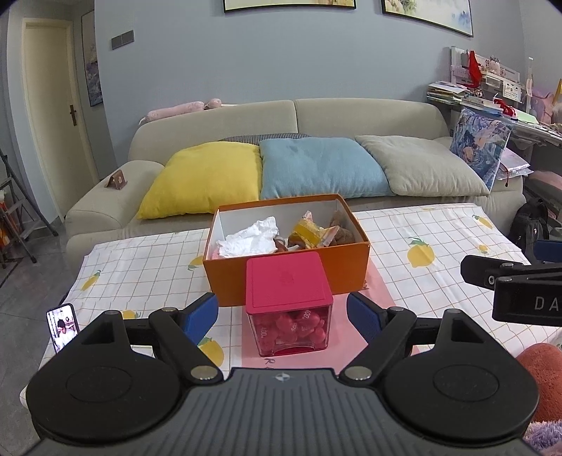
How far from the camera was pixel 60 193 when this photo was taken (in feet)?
6.036

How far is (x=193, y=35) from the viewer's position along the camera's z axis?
3.660 ft

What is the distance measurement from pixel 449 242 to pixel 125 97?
1.794m

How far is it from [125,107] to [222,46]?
2.327ft

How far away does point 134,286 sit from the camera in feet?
1.774

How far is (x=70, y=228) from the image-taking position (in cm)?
79.7

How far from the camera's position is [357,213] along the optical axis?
0.721 m

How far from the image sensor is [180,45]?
1139 millimetres

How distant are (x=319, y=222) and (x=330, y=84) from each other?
1134 mm

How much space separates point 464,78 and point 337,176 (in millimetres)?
1476

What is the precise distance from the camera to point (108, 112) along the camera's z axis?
1.289 metres

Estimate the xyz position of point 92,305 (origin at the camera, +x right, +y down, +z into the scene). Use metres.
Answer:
(-0.450, 0.166, 0.485)

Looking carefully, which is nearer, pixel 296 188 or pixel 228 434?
pixel 228 434

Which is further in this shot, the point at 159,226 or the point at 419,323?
the point at 159,226

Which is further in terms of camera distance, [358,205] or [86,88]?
[86,88]

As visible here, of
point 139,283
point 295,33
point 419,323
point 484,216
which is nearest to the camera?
point 419,323

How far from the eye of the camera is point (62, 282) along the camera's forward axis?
119.9 centimetres

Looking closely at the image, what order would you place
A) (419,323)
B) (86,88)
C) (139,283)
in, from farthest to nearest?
(86,88) > (139,283) > (419,323)

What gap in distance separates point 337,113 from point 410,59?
2.325ft

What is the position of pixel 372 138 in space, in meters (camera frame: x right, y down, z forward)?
(0.364, -0.391, 0.962)

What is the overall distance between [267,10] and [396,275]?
150.8 centimetres

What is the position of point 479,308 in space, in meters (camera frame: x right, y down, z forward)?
(0.396, 0.148, 0.401)

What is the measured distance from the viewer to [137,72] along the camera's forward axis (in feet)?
3.878
